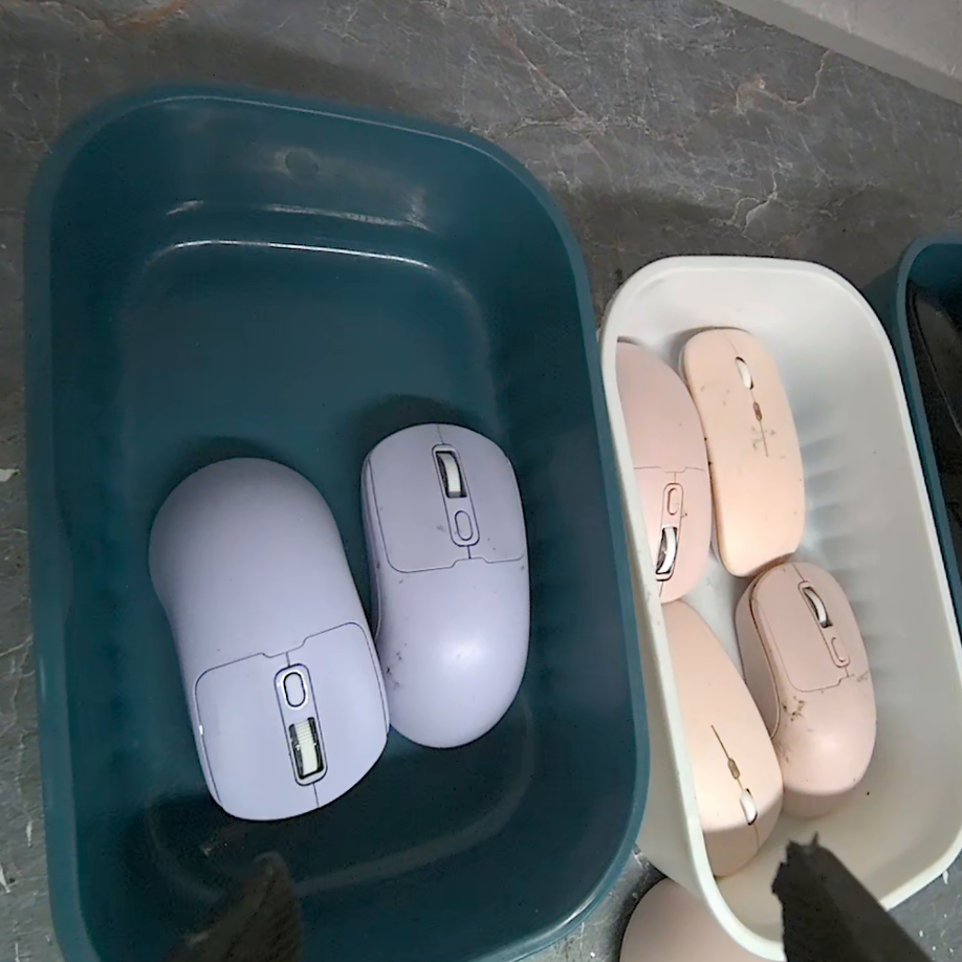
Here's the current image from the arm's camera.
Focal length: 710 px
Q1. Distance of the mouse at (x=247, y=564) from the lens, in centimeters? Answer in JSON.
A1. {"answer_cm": 21.6}

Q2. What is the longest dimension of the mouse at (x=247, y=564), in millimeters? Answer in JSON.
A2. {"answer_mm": 110}

